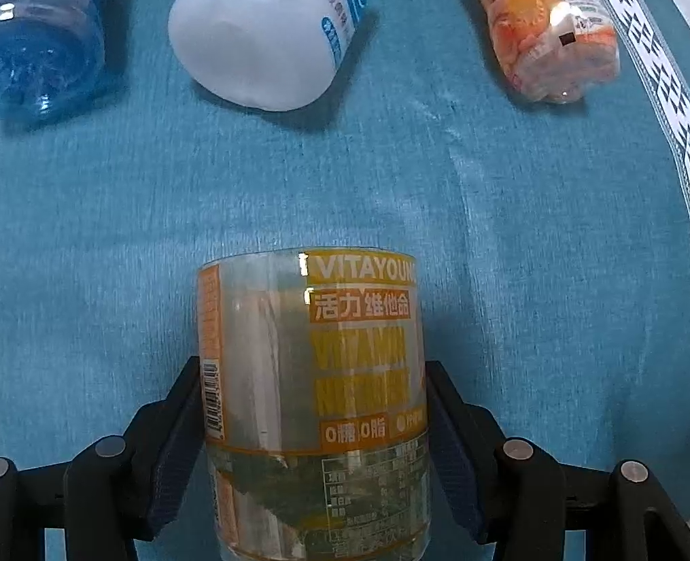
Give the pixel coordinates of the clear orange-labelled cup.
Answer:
(314, 422)

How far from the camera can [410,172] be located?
153 millimetres

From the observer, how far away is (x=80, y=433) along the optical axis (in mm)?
118

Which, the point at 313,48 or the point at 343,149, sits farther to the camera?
the point at 343,149

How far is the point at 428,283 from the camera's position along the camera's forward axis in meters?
0.147

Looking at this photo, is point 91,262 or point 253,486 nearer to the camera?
point 253,486

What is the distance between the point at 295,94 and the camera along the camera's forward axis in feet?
0.422

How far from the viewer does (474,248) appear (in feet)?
0.500

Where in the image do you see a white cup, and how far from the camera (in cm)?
(280, 7), 9.8 cm

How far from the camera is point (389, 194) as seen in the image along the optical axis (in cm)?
15.0

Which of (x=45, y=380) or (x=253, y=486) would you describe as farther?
(x=45, y=380)

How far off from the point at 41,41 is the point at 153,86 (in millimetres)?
54

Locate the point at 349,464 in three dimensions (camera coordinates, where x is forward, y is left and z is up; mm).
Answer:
(78, -1, -37)

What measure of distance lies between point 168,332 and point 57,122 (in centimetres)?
10.1

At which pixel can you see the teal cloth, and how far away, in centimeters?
(103, 225), 13.1 centimeters

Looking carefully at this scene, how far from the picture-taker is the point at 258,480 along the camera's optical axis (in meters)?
0.078

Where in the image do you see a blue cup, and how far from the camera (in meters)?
[35,21], 0.088 meters

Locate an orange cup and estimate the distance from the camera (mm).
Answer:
(539,1), 125 mm

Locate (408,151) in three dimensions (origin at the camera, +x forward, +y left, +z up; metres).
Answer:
(0.155, -0.025, 0.049)

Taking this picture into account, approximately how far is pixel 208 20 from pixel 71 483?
12.3cm

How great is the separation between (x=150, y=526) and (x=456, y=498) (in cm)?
6.2

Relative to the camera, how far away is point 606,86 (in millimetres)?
185
